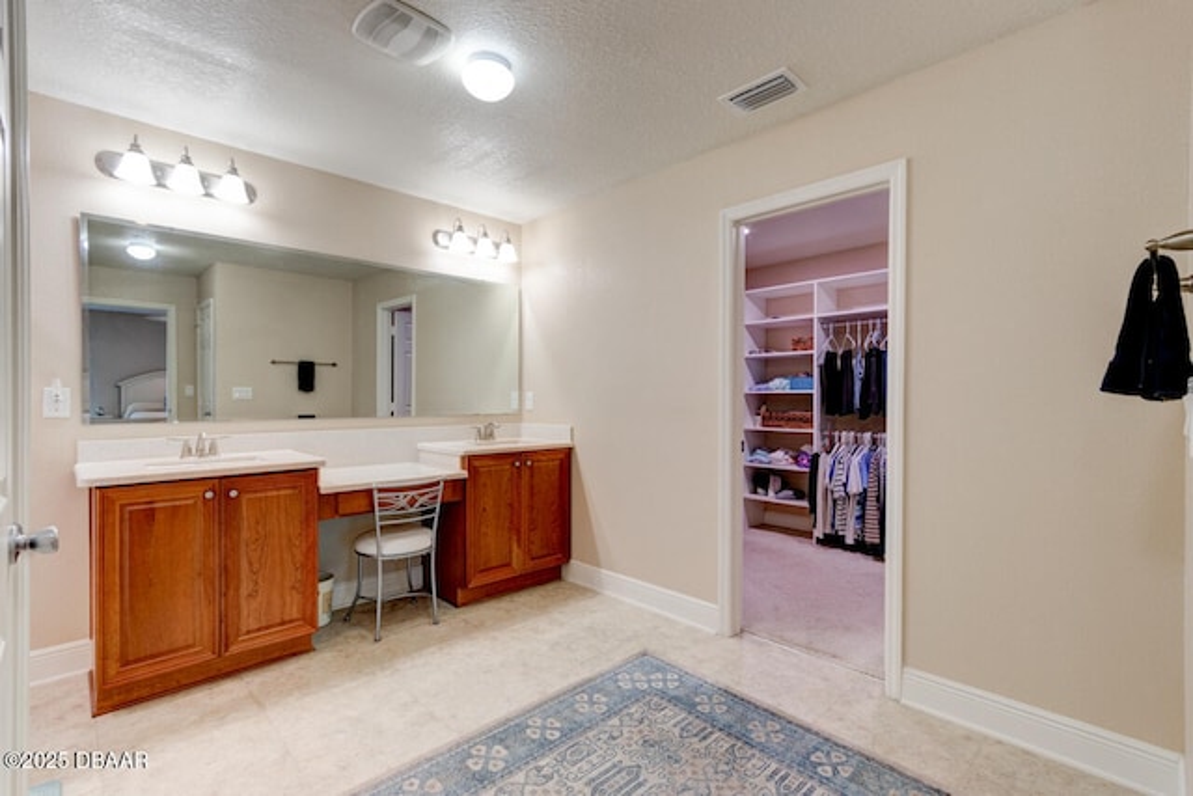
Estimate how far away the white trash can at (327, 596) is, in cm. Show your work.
Edges: (327, 572), (323, 627)
Physical span ≈ 27.8 cm
Apparent span = √((327 - 323)² + (627 - 572)²) = 55 px
Focal length ≈ 570 px
Distance = focal length · physical span / apparent span = 570 · 27.8 / 55 = 288.1 cm
